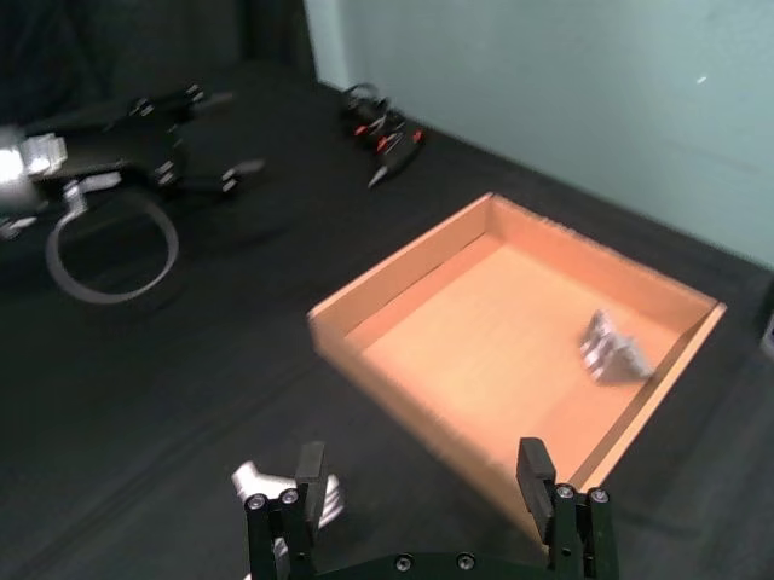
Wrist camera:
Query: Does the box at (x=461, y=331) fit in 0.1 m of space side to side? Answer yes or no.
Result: No.
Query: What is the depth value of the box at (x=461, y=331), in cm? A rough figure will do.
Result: 36 cm, roughly.
